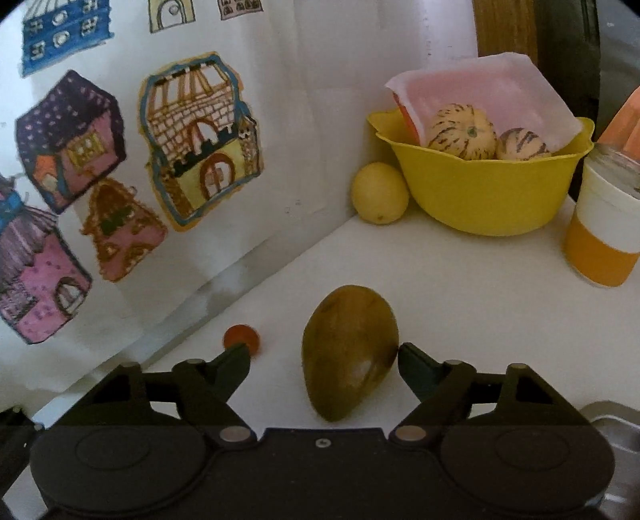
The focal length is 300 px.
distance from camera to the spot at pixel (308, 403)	7 inches
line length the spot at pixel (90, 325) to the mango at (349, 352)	6 inches
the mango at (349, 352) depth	5 inches
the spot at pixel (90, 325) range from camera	6 inches
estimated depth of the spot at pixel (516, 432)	2 inches
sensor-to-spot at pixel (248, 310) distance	9 inches
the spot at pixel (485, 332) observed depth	7 inches
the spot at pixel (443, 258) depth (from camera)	9 inches
